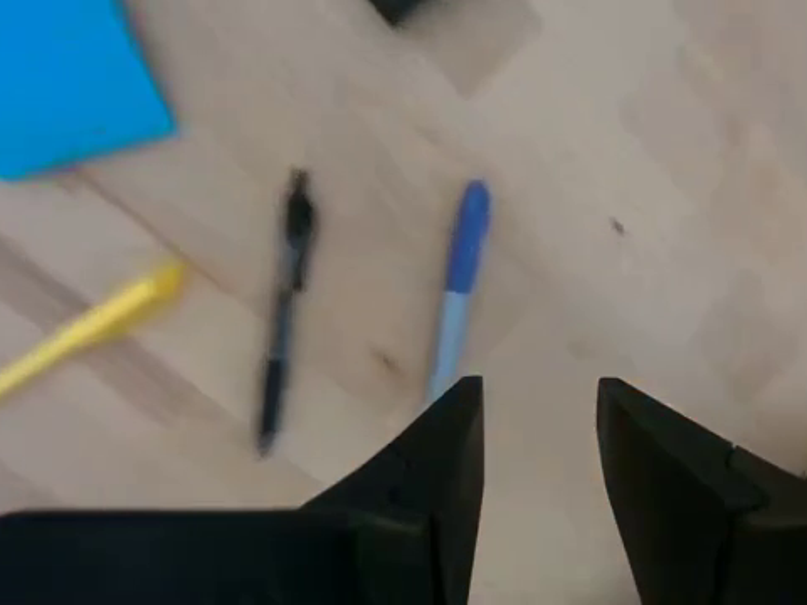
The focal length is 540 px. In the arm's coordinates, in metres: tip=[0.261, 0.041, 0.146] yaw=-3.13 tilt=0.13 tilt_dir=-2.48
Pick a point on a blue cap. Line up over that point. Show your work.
Blue cap: pixel (454, 283)
Where the gripper would land: (474, 256)
Error right in the picture ~ -0.009 m
Error up in the picture ~ -0.013 m
Picture right, in the arm's axes = (cos(yaw), sin(yaw)) = (cos(-3.13), sin(-3.13)) = (-1.000, -0.012)
Picture up, in the arm's axes = (-sin(yaw), cos(yaw)) = (0.012, -1.000)
Move = error right * picture right + error up * picture up = -0.009 * (-1.000, -0.012) + (-0.013) * (0.012, -1.000) = (0.009, 0.013) m
New position = tip + move = (0.261, 0.041) + (0.009, 0.013) = (0.270, 0.054) m
Length of the move = sqrt(0.009**2 + 0.013**2) = 0.016 m
Lined up to begin with (within 0.02 m)? 0.016 < 0.02, so yes
